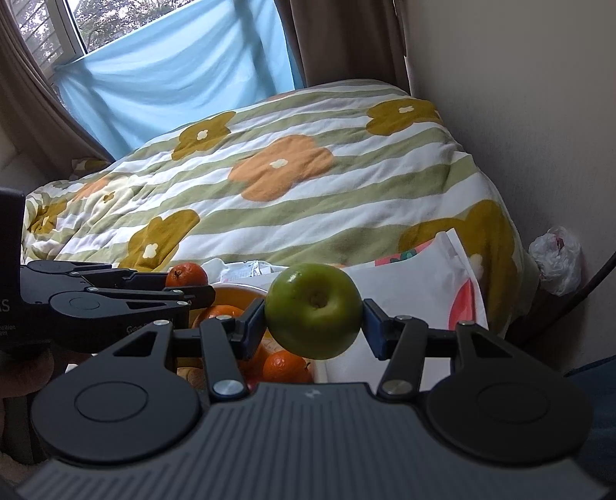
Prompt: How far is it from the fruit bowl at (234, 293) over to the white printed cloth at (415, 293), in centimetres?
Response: approx 16.4 centimetres

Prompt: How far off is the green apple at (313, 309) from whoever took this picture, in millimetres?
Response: It's about 120 millimetres away.

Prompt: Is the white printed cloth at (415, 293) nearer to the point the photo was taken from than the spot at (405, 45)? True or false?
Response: true

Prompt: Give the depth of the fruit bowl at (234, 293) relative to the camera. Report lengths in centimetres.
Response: 25.3 centimetres.

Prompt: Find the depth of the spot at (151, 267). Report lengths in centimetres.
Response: That's 64.2 centimetres.

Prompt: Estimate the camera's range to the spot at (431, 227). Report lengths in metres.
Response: Approximately 0.506 metres.

